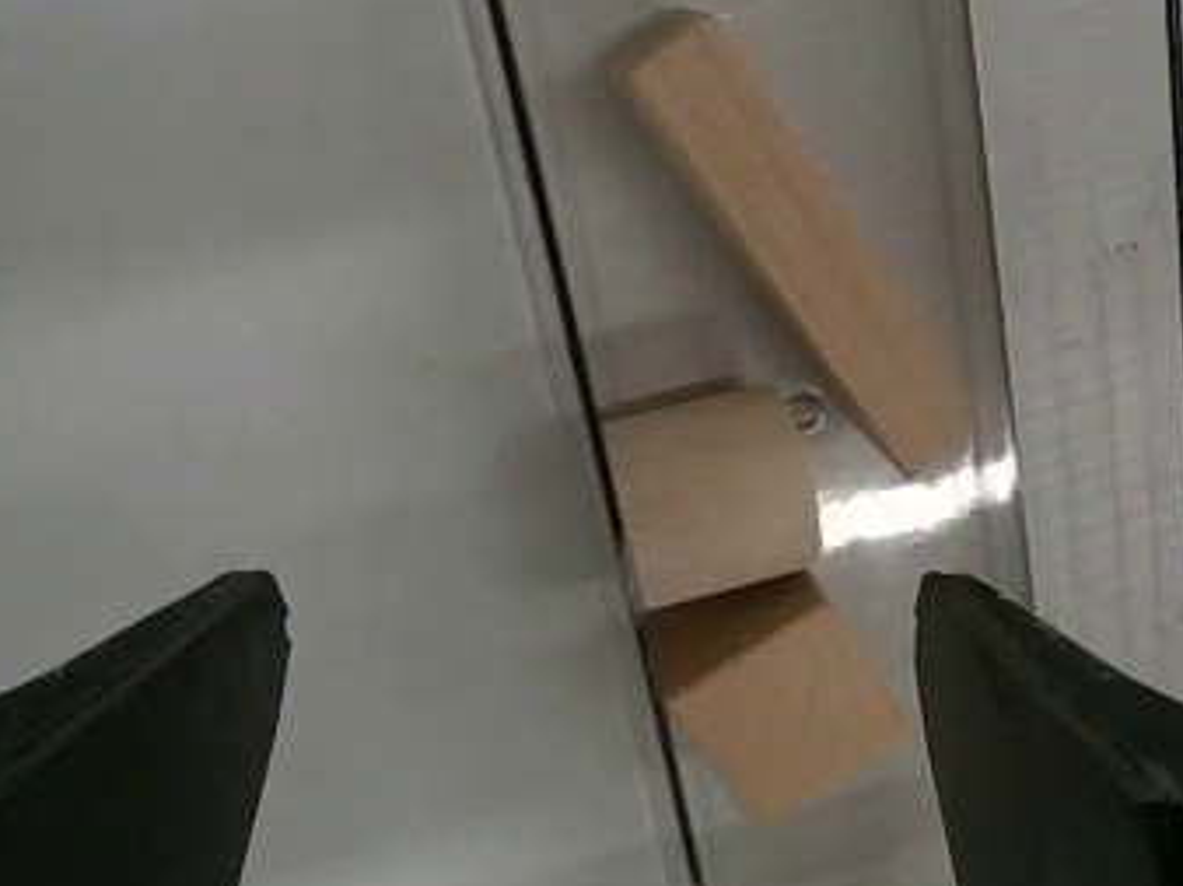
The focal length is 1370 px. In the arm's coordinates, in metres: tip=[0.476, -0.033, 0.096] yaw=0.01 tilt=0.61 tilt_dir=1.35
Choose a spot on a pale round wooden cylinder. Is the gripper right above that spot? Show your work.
Pale round wooden cylinder: pixel (715, 488)
Going straight down, the gripper lands at: (531, 419)
Gap right in the picture ≈ 0.025 m
Gap up in the picture ≈ -0.005 m
Picture right, in the arm's axes = (cos(yaw), sin(yaw)) = (cos(0.01), sin(0.01)) = (1.000, 0.010)
Picture up, in the arm's axes = (-sin(yaw), cos(yaw)) = (-0.010, 1.000)
Move = gap right × picture right + gap up × picture up = 0.025 × (1.000, 0.010) + (-0.005) × (-0.010, 1.000) = (0.025, -0.005) m
Goal = tip + move = (0.476, -0.033) + (0.025, -0.005) = (0.501, -0.038) m
Length of the move = √(0.025² + (-0.005)²) = 0.025 m
Lined up (within 0.02 m)? 0.025 ≥ 0.02, so no
